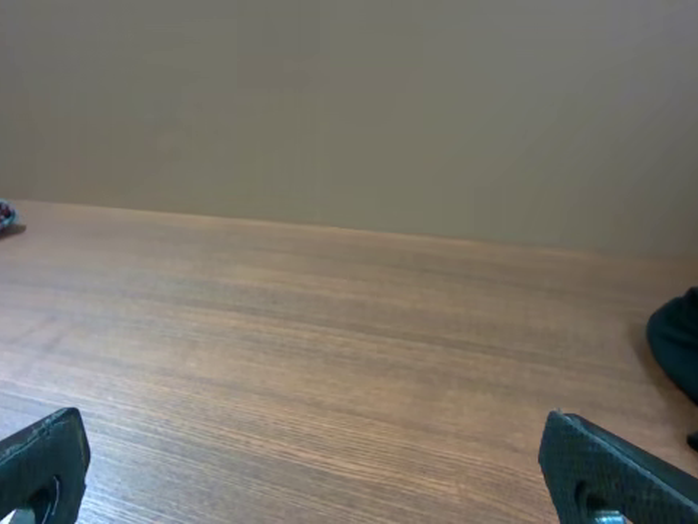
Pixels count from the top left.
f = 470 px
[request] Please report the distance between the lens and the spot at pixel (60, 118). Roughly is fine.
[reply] 68 cm or so.
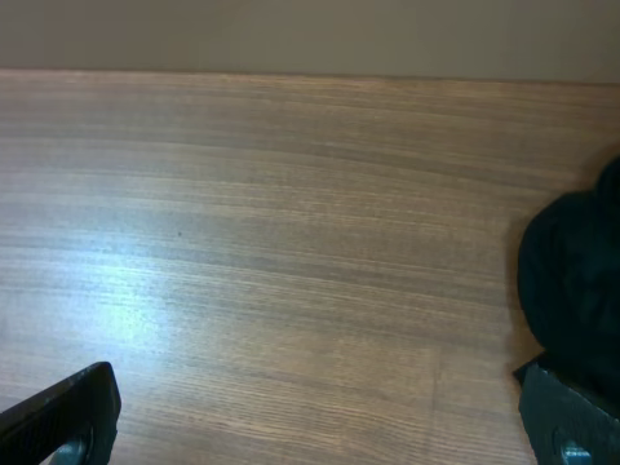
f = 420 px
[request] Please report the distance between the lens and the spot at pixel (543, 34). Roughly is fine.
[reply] 37 cm or so.
